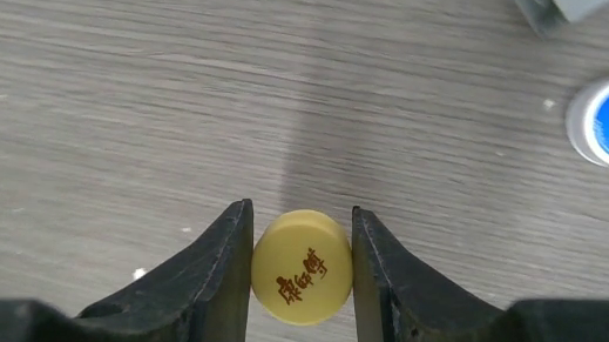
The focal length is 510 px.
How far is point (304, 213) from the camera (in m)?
0.143
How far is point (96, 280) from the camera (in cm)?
21.5
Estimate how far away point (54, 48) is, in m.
0.209
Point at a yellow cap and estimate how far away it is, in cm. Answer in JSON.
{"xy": [300, 261], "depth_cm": 13.8}
